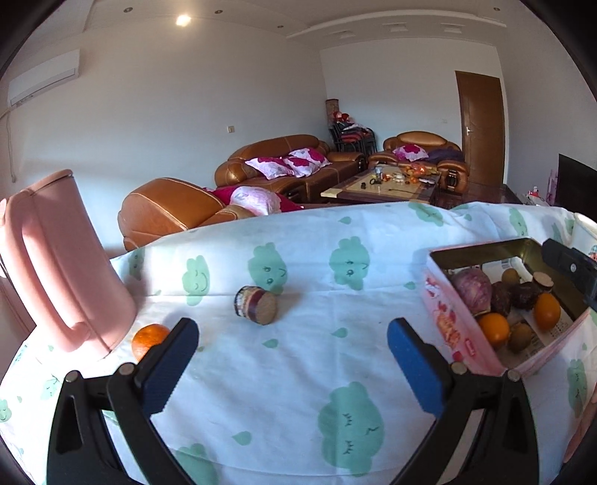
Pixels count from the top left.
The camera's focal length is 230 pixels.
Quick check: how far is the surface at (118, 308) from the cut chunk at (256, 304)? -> It comes to 18.8 centimeters.
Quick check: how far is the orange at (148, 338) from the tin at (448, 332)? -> It comes to 26.5 centimeters.
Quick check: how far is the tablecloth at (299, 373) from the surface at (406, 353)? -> It comes to 10.7 centimeters.
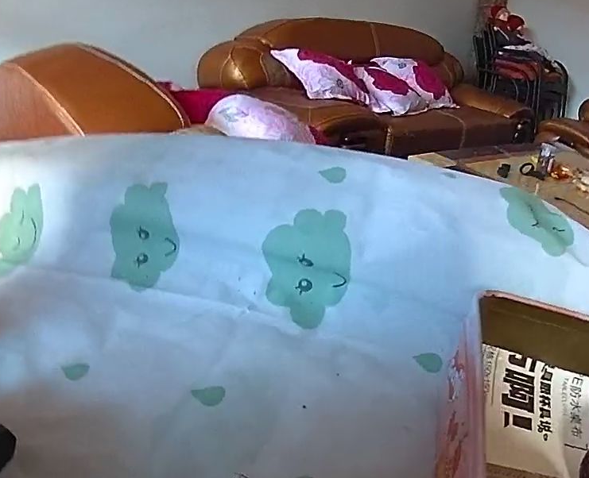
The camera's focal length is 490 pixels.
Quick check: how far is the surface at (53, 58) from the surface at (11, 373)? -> It comes to 122.1 centimeters.
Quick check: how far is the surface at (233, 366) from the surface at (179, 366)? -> It comes to 2.4 centimeters.
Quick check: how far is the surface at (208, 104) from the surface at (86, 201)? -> It comes to 118.2 centimeters.
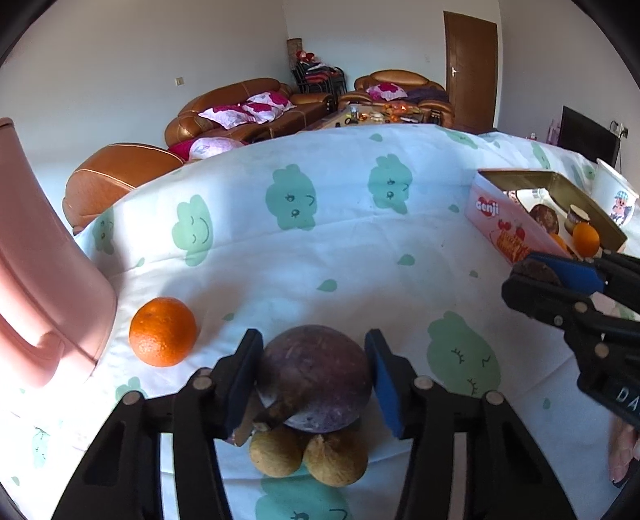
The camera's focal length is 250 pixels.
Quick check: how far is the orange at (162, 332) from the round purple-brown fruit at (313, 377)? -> It comes to 9.5 centimeters.
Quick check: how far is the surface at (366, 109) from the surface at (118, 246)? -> It comes to 227.1 centimeters.
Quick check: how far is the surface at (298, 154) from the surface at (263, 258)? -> It comes to 10.0 centimeters.
